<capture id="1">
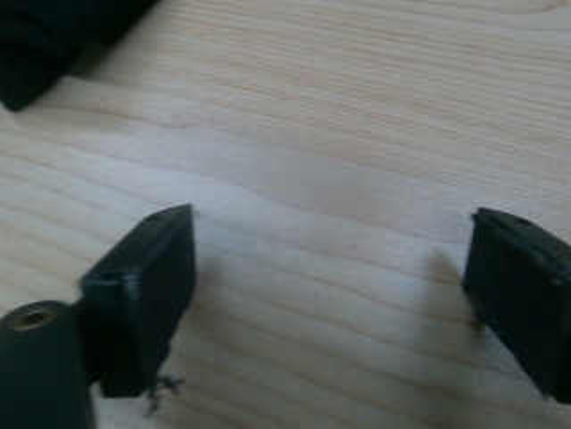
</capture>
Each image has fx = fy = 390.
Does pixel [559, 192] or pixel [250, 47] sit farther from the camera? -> pixel [250, 47]
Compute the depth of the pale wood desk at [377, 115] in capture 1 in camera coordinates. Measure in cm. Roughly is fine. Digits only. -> 13
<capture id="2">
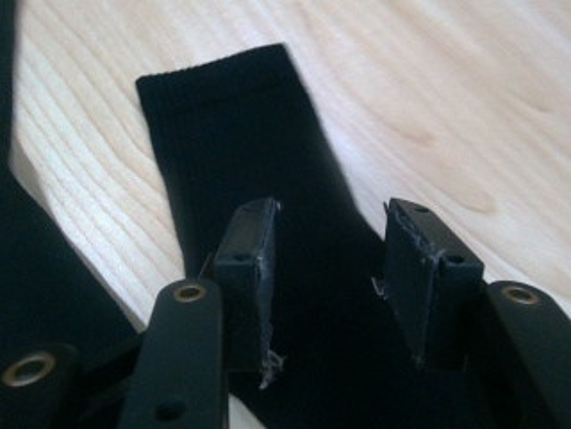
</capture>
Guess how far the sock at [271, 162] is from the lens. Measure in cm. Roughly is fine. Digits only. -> 17
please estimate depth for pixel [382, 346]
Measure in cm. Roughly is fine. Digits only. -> 14
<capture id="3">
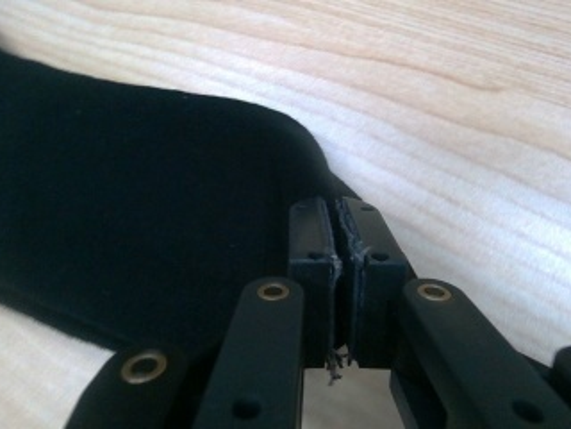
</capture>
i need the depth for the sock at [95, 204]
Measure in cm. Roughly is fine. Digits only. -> 12
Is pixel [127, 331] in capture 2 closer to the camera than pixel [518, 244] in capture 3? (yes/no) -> No
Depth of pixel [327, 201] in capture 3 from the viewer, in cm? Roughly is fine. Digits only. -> 10
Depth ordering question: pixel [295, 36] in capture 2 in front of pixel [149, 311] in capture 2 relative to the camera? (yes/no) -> No
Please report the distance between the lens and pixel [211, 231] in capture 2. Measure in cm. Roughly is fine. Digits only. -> 16
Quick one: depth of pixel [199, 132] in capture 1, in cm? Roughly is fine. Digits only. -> 12
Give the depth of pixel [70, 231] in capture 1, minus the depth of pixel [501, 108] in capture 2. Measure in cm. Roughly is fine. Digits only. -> -7
